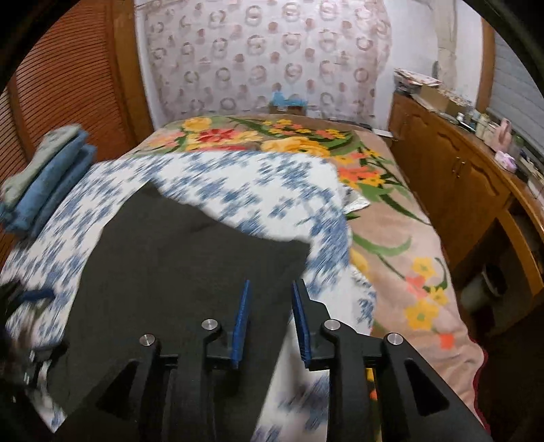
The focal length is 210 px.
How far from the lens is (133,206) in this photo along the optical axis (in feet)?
0.688

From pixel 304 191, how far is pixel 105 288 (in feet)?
0.748

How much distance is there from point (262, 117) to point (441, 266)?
1247mm

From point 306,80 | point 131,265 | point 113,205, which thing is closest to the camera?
point 131,265

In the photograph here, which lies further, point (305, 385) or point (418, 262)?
point (418, 262)

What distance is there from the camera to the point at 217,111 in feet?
5.962

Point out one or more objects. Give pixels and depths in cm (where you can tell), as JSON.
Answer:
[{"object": "wooden cabinet", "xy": [459, 176]}, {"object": "flowered blanket", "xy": [391, 237], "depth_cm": 52.0}]

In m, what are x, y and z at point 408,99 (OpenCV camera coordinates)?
(1.168, -1.144, 1.207)

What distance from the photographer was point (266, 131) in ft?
3.360

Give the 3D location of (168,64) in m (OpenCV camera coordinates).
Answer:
(-0.942, -1.686, 1.425)

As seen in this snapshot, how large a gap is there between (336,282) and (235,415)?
0.393ft

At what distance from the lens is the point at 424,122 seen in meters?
1.078

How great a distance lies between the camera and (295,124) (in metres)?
1.117

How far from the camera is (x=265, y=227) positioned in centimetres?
19.8

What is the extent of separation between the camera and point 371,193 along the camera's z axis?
646mm

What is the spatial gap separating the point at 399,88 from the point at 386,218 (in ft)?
5.705

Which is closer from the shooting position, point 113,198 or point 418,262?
point 113,198

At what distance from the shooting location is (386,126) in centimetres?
168.5
